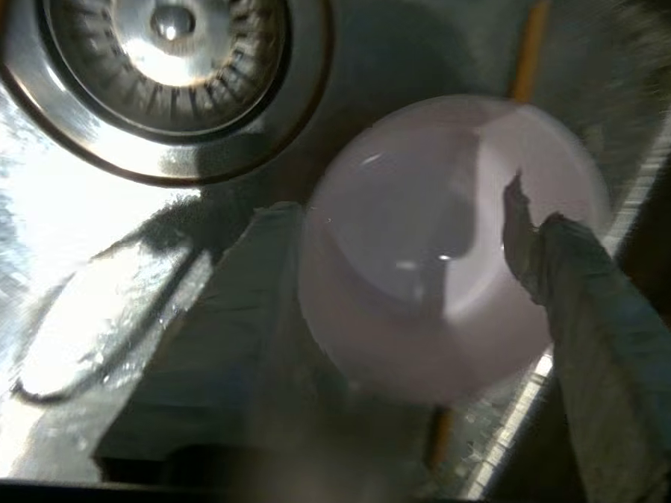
| the pink bowl at pixel (417,239) distance from viewpoint (cm) | 23.1 |
| dist the point at (400,242) to the pink bowl at pixel (417,239) (cm) | 0.9 |
| the point at (69,42) z distance from camera (cm) | 17.6 |
| distance from the point at (12,45) to the point at (360,97) (cm) | 12.9 |
